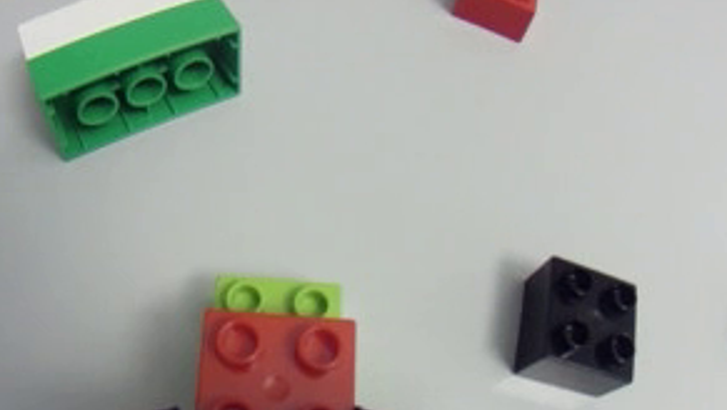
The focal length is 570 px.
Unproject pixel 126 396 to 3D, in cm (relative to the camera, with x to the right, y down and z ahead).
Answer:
(-6.1, 4.9, 13.3)

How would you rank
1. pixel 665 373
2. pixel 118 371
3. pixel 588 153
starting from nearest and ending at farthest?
pixel 118 371
pixel 665 373
pixel 588 153

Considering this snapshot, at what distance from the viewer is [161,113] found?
6.96 inches

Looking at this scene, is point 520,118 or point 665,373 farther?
point 520,118

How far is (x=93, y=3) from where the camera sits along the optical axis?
16.0 centimetres

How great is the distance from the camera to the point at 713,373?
0.17 metres

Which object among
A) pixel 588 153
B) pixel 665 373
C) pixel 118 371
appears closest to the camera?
pixel 118 371

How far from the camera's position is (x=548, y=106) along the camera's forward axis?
8.52 inches

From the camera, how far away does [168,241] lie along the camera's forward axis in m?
0.16

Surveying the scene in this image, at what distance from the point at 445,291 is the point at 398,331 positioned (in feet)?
0.07

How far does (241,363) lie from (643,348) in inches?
5.17

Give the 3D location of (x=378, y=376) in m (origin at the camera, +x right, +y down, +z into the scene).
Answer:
(0.005, 0.046, 0.150)

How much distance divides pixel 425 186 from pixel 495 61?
0.243 feet

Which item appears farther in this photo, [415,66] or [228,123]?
[415,66]

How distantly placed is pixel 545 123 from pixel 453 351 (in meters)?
0.10

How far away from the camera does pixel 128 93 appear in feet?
0.52

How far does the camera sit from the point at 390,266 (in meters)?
0.17

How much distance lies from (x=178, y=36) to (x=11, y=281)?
0.288 ft

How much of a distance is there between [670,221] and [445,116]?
0.323ft

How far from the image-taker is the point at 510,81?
219mm

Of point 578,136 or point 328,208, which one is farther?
point 578,136

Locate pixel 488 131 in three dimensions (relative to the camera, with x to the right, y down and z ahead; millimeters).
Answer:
(45, -27, 202)

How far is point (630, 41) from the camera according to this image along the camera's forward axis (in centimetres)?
25.7
